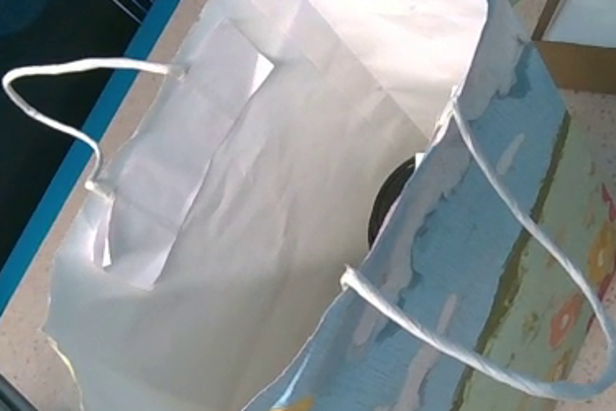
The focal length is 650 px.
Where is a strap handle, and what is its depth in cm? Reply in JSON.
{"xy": [560, 390], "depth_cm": 17.3}
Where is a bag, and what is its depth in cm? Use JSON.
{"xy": [202, 323], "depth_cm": 33.4}
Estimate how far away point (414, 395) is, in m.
0.26
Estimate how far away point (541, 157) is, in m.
0.29
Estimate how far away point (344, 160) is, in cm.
37.8
